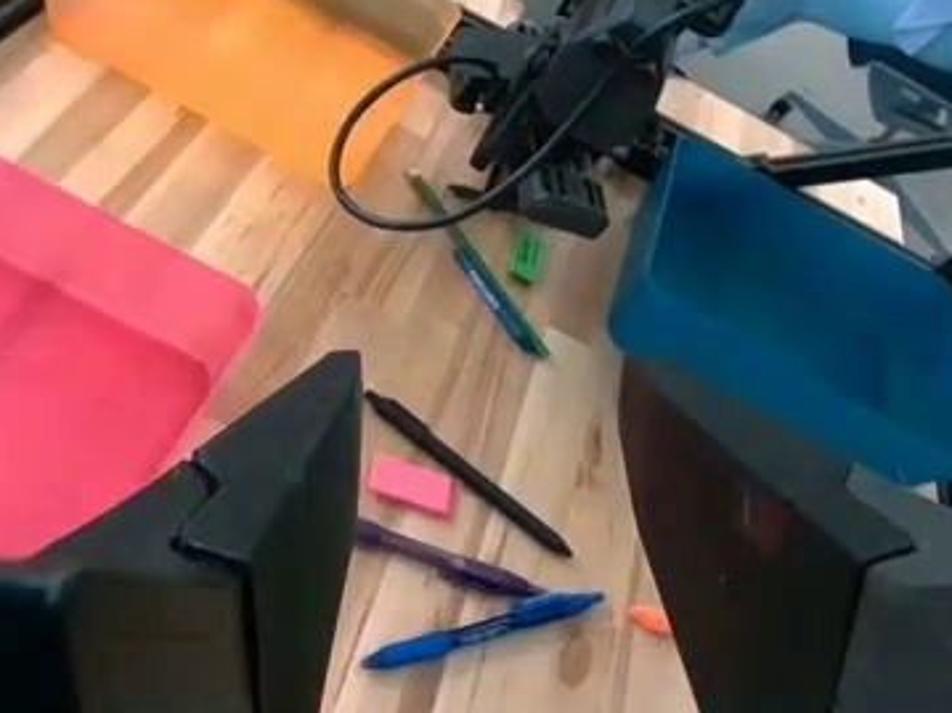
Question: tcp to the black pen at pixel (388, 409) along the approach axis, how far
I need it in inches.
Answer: Around 13.3in.

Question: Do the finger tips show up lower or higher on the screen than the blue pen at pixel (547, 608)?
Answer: Higher.

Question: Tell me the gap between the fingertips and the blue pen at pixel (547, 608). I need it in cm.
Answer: Around 38.8cm.

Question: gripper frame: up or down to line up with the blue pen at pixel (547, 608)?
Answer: Down.

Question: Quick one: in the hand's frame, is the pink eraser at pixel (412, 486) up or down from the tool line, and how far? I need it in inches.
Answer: Down by 9.0in.

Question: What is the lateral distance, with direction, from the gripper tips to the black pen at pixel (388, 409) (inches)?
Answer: Left by 1.3in.

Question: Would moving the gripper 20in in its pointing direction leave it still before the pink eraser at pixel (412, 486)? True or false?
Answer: False.

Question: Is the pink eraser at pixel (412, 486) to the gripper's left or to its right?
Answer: Left.

